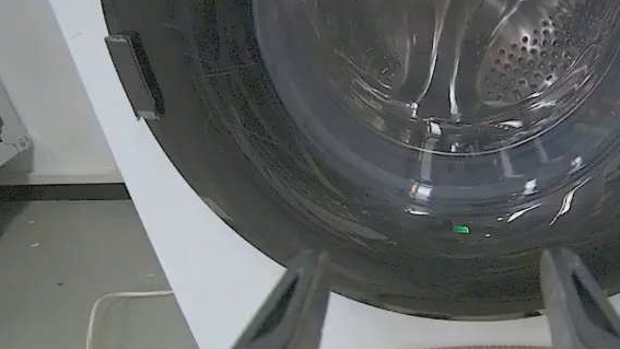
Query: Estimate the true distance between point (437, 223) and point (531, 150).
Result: 104 mm
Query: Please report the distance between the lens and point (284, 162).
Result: 462 mm
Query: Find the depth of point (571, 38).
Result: 401 mm
